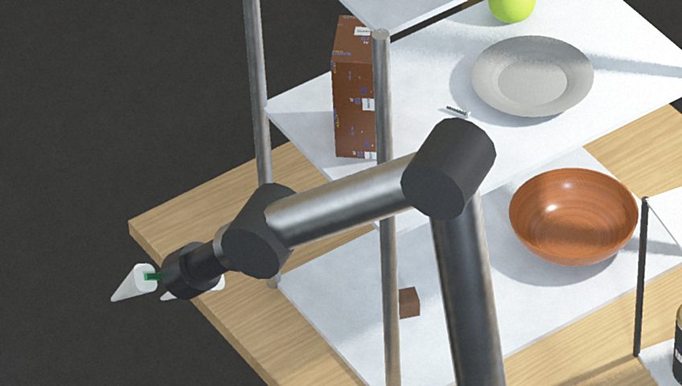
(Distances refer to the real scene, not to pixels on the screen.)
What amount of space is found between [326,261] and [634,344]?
1.455ft

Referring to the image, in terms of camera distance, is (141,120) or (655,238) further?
(141,120)

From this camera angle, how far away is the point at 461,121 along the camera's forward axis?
2795 mm

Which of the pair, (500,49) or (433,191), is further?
(500,49)

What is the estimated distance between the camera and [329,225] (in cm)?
289.0

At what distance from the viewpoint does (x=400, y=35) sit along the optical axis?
5.205 metres

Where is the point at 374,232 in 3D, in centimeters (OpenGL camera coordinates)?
(4.6, -5.5, -360.2)

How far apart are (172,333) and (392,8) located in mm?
1788

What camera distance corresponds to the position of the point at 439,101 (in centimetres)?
331.5

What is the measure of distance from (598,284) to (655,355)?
0.145 metres

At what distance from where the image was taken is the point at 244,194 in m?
3.680

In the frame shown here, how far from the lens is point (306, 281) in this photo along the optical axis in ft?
11.617

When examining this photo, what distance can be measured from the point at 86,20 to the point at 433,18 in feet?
2.295

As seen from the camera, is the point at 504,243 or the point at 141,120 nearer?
the point at 504,243

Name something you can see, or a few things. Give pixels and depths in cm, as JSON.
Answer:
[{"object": "box", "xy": [353, 90], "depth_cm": 316.6}, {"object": "bowl", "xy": [573, 215], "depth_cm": 360.4}]

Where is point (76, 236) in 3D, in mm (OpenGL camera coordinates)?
(-487, -79, -4832)

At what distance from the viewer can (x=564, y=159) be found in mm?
3693

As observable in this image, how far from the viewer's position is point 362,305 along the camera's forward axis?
3.505 meters
